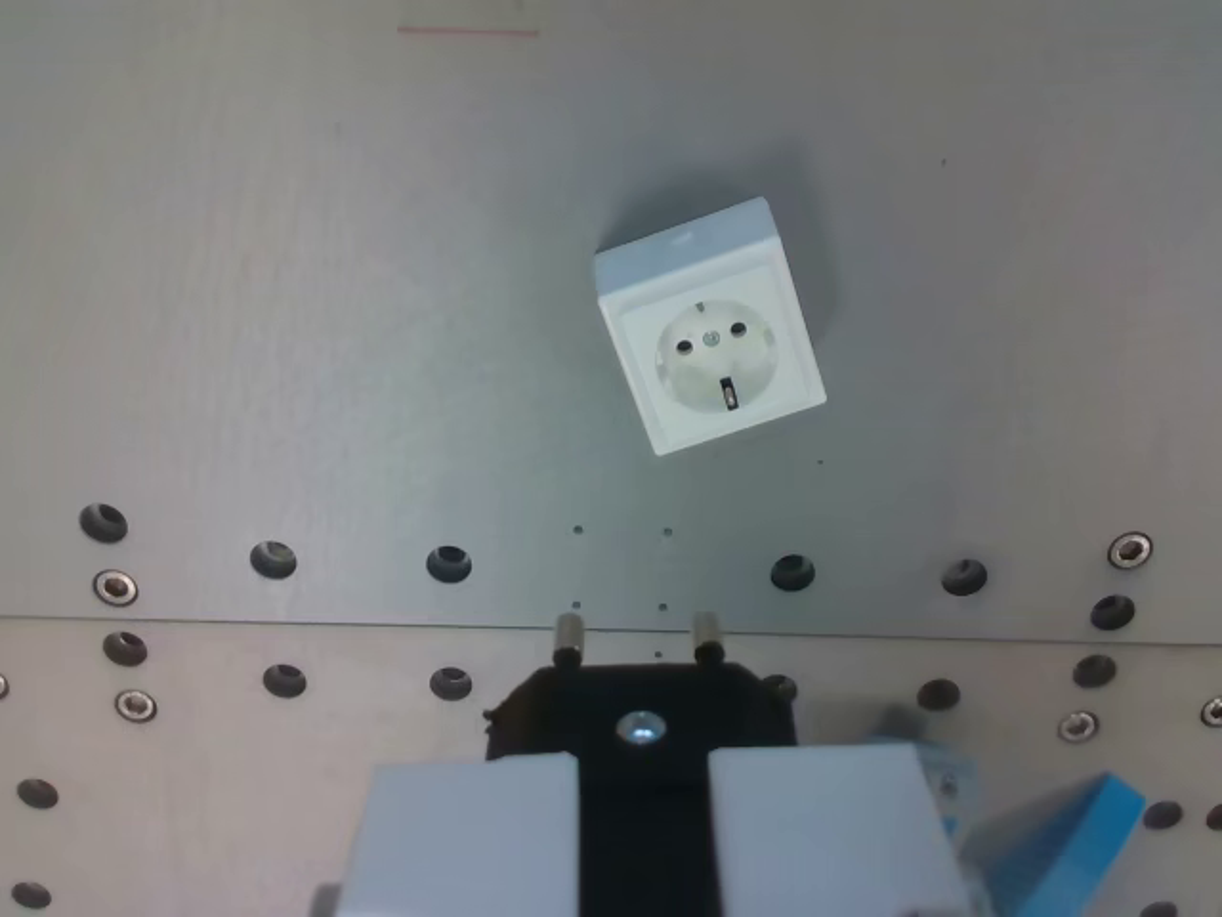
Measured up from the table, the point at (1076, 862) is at 2 centimetres.
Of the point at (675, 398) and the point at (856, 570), the point at (675, 398) is higher.
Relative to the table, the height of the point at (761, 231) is 4 centimetres.
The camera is 40 centimetres above the table.
